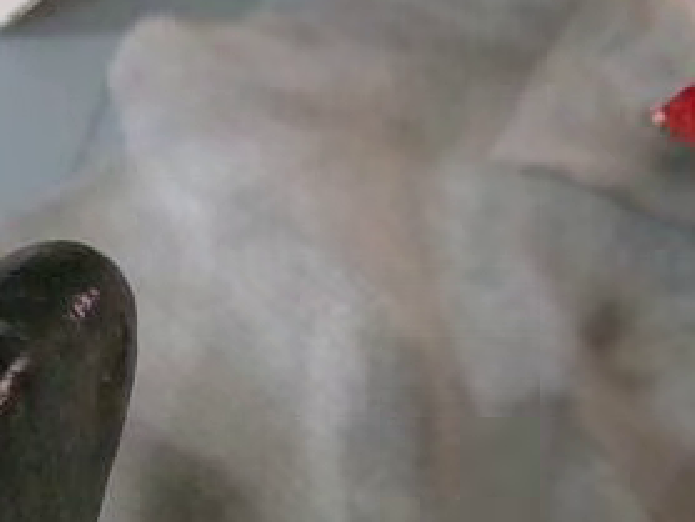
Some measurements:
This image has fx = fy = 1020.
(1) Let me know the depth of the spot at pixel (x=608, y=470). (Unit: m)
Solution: about 0.145 metres
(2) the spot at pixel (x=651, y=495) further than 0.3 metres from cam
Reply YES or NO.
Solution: NO
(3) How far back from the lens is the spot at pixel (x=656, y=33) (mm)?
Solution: about 204 millimetres
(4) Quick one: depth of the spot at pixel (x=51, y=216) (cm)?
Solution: about 19.8 centimetres
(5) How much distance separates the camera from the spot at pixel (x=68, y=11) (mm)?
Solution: about 254 millimetres
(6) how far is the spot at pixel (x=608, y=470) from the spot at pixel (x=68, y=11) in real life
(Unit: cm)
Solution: about 17.8 centimetres
